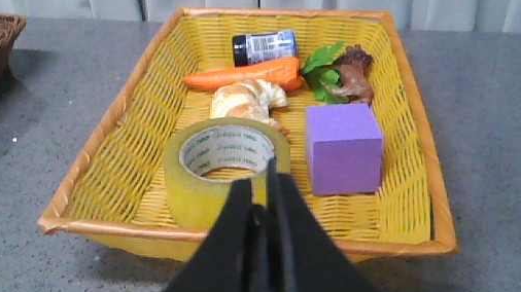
**Question:** To crop this photo so the tape is cut out but the purple block near (343, 147) stays in, which side should be trimmed: right or left?
**Answer:** left

**Question:** Which sideways nudge to the purple block near (343, 147) is the risky one with the tape nearby, right or left from the camera's view?
**Answer:** left

**Question:** If this picture were projected onto a screen, which side would the yellow basket near (104, 173) be on for the audience in front: right or left?
**Answer:** left

